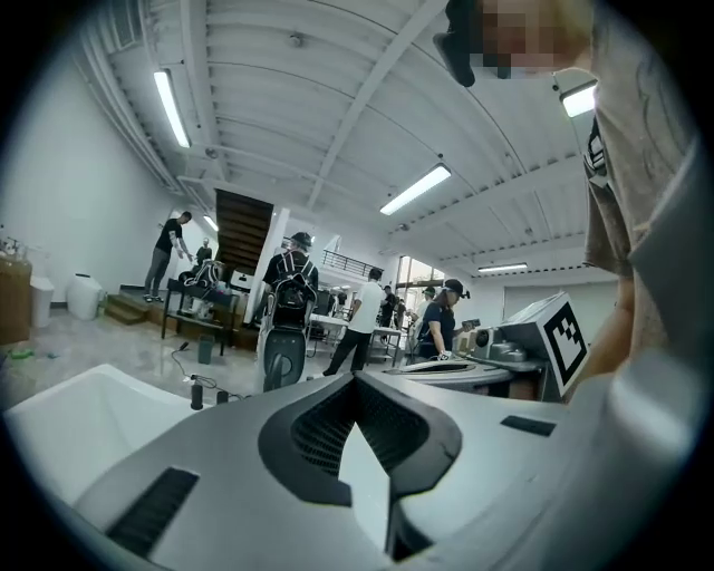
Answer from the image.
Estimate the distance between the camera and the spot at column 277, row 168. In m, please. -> 2.17 m
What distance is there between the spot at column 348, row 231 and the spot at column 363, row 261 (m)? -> 2.36 m
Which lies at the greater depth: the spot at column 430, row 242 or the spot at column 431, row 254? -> The spot at column 431, row 254
